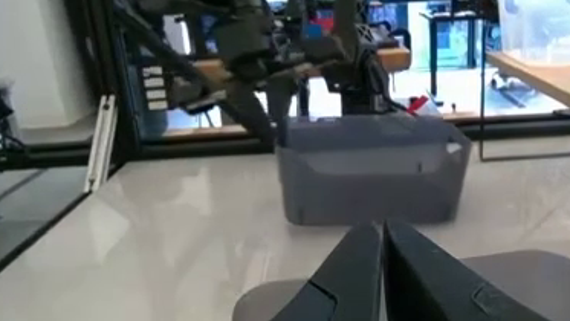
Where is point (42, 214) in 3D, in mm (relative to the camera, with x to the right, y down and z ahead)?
(-280, 64, 632)

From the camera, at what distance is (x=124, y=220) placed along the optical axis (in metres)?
0.589

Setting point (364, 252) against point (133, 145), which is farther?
point (133, 145)

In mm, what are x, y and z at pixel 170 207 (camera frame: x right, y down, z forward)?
(-130, 55, 612)

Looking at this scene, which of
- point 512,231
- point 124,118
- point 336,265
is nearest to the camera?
point 336,265

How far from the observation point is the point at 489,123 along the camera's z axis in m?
0.743

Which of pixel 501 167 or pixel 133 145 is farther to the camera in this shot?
pixel 133 145

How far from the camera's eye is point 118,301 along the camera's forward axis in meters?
0.441

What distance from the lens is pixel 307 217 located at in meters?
0.512

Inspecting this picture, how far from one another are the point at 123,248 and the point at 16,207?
220 mm

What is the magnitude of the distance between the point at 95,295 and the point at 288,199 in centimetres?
19.0

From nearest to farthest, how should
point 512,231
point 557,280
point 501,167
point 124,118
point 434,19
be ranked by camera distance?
point 557,280 → point 512,231 → point 501,167 → point 124,118 → point 434,19

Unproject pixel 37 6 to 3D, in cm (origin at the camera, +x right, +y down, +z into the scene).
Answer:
(-125.8, -78.9, 280.1)

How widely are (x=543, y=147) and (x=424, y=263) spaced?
69.8cm

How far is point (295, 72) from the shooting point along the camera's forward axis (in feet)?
1.700

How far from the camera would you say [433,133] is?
1.794 ft

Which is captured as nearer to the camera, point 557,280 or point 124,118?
point 557,280

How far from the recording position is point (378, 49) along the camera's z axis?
2.265 ft

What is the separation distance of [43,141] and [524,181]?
0.684 metres

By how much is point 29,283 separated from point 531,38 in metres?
0.541

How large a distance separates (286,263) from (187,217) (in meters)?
0.159

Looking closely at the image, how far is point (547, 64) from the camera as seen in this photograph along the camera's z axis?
1.622 ft

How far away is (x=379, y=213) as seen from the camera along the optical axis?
0.503m
